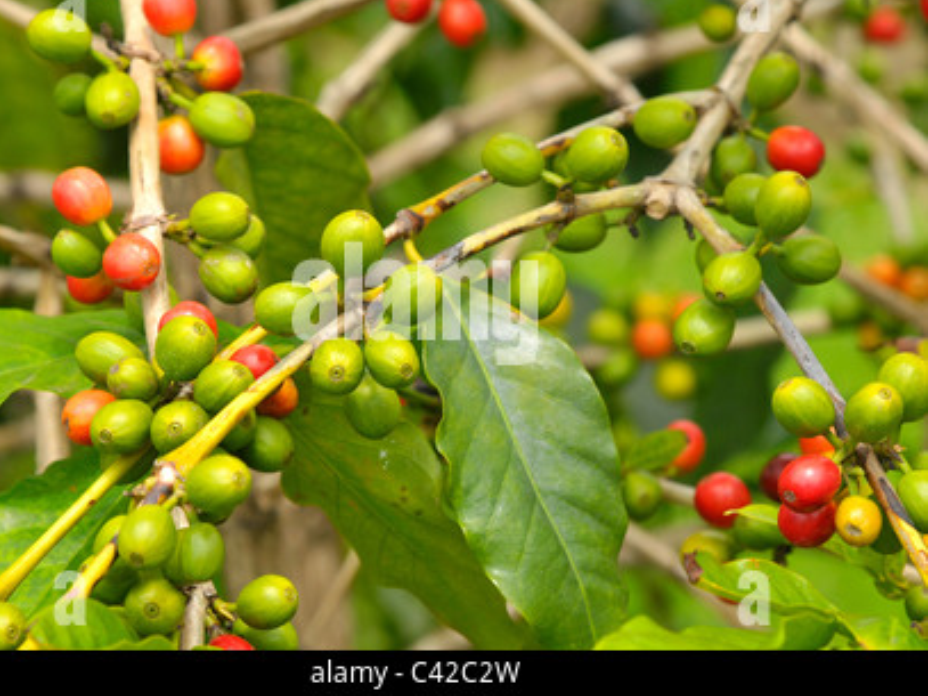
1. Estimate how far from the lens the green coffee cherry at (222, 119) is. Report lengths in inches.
17.9 inches
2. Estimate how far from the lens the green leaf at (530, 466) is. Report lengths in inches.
16.2 inches
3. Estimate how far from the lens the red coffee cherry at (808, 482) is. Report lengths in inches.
15.6 inches
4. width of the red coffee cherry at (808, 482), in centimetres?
1.4 centimetres
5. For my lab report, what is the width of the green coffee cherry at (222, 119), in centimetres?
1.3 centimetres
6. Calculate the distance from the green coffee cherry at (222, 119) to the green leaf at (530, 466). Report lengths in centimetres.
11.8 centimetres
